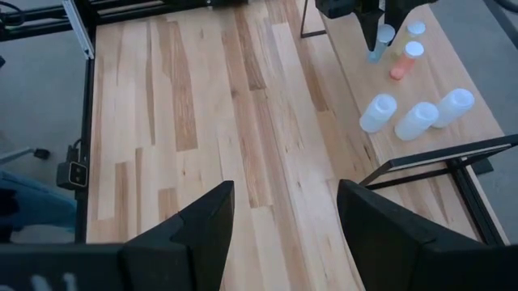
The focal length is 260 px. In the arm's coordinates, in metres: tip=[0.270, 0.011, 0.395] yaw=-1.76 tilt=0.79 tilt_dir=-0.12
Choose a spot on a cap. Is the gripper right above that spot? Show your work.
Cap: at (416, 28)
Where the gripper would land: (282, 251)
Gap right in the picture ≈ 0.208 m
Gap up in the picture ≈ 0.300 m
Picture right, in the arm's axes = (cos(yaw), sin(yaw)) = (cos(-1.76), sin(-1.76)) = (-0.188, -0.982)
Picture up, in the arm's axes = (-sin(yaw), cos(yaw)) = (0.982, -0.188)
Move = gap right × picture right + gap up × picture up = 0.208 × (-0.188, -0.982) + 0.300 × (0.982, -0.188) = (0.255, -0.261) m
New position = tip + move = (0.270, 0.011) + (0.255, -0.261) = (0.525, -0.250) m
Distance to move = √(0.255² + (-0.261)²) = 0.365 m
Lined up (within 0.02 m)? 0.365 ≥ 0.02, so no
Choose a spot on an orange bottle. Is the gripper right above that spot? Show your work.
Orange bottle: at (414, 49)
Where the gripper would land: (282, 251)
Gap right in the picture ≈ 0.198 m
Gap up in the picture ≈ 0.260 m
Picture right, in the arm's axes = (cos(yaw), sin(yaw)) = (cos(-1.76), sin(-1.76)) = (-0.188, -0.982)
Picture up, in the arm's axes = (-sin(yaw), cos(yaw)) = (0.982, -0.188)
Move = gap right × picture right + gap up × picture up = 0.198 × (-0.188, -0.982) + 0.260 × (0.982, -0.188) = (0.218, -0.243) m
New position = tip + move = (0.270, 0.011) + (0.218, -0.243) = (0.488, -0.232) m
Distance to move = √(0.218² + (-0.243)²) = 0.326 m
Lined up (within 0.02 m)? 0.326 ≥ 0.02, so no
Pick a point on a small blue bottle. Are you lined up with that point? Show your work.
Small blue bottle: at (385, 29)
Where the gripper would land: (282, 251)
Gap right in the picture ≈ 0.158 m
Gap up in the picture ≈ 0.292 m
Picture right, in the arm's axes = (cos(yaw), sin(yaw)) = (cos(-1.76), sin(-1.76)) = (-0.188, -0.982)
Picture up, in the arm's axes = (-sin(yaw), cos(yaw)) = (0.982, -0.188)
Move = gap right × picture right + gap up × picture up = 0.158 × (-0.188, -0.982) + 0.292 × (0.982, -0.188) = (0.257, -0.210) m
New position = tip + move = (0.270, 0.011) + (0.257, -0.210) = (0.527, -0.199) m
Distance to move = √(0.257² + (-0.210)²) = 0.332 m
Lined up (within 0.02 m)? 0.332 ≥ 0.02, so no
